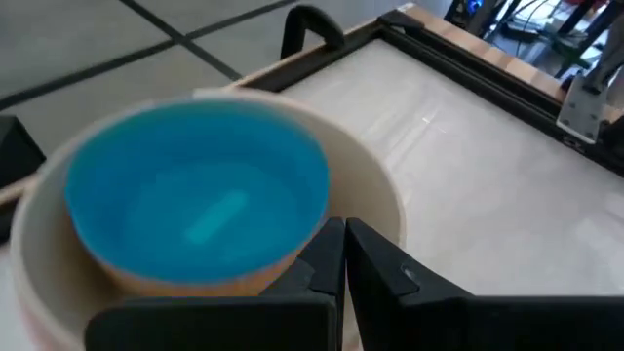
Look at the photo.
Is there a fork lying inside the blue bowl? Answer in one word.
No

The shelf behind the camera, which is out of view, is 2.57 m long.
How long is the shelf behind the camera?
The shelf behind the camera is 2.57 m long.

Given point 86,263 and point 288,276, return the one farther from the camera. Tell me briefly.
It would be point 86,263.

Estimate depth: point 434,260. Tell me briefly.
I'd estimate 0.259 m.

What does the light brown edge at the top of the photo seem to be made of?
Wood

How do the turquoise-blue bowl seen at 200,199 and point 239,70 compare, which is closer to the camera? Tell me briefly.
I'd say the turquoise-blue bowl seen at 200,199.

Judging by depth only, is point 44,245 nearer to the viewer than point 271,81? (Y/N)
Y

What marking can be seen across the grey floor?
Dark straight lines

